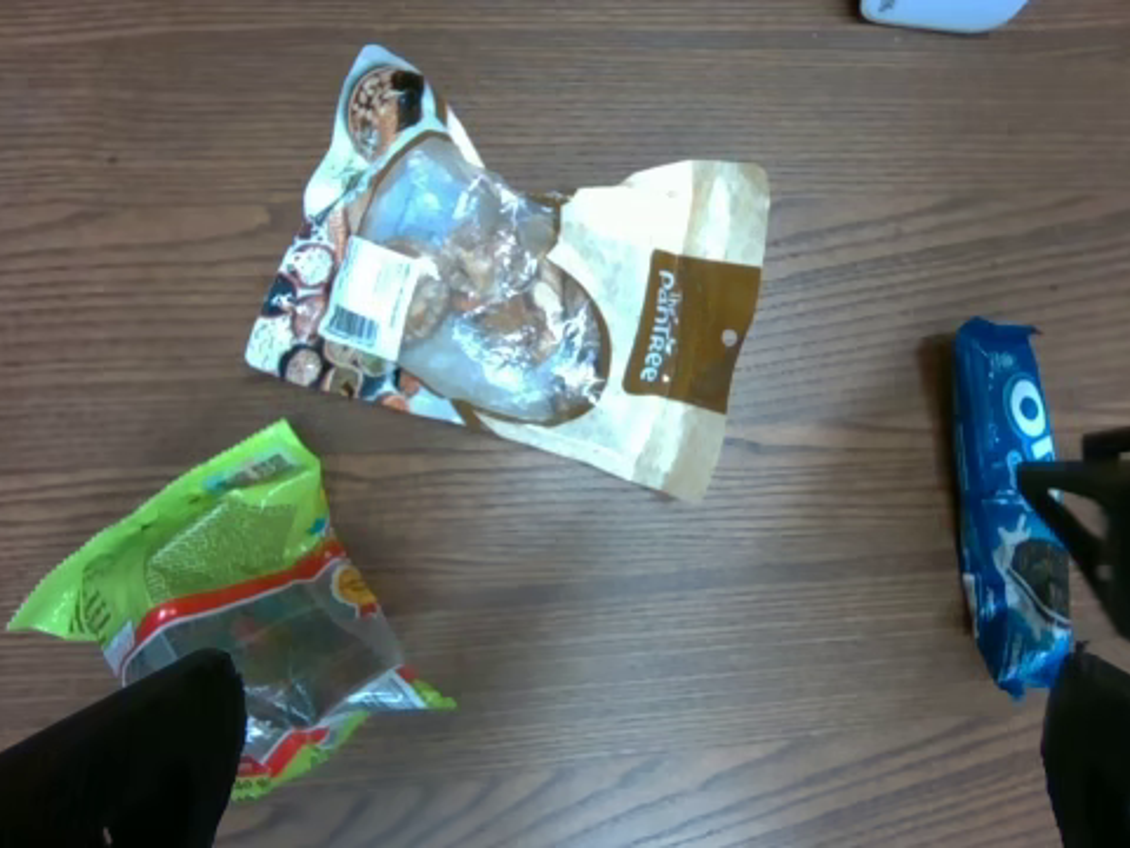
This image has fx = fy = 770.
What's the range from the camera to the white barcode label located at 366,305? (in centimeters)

34.1 cm

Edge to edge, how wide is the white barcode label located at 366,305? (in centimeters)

3.3 cm

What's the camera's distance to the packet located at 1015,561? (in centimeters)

37.8 cm

